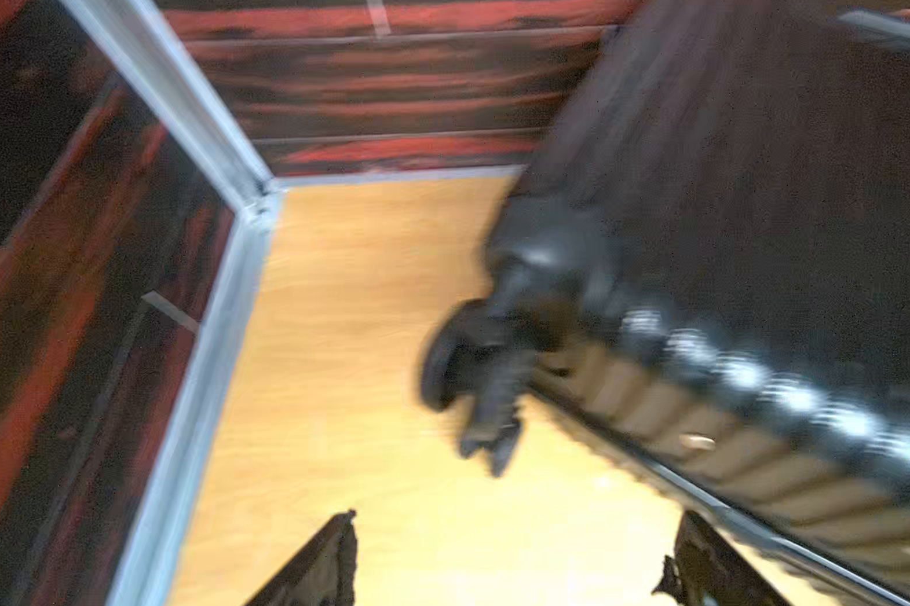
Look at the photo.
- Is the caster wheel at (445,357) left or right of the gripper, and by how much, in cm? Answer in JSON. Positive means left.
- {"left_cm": 2.7}
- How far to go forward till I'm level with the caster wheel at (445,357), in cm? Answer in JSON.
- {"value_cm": 10.5}
